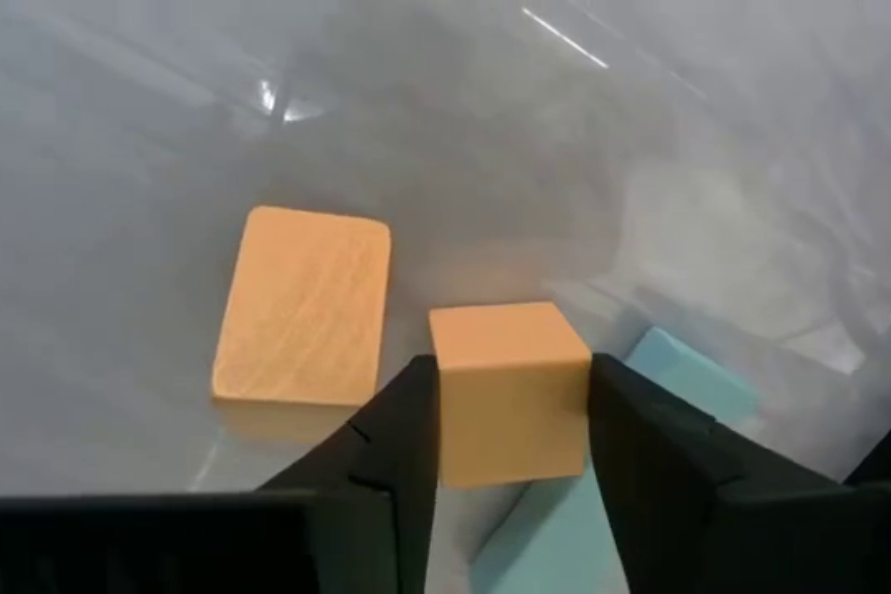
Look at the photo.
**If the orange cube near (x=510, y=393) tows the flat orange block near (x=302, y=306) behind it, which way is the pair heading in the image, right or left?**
right

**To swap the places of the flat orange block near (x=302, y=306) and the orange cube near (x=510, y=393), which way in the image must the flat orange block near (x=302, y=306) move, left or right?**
right

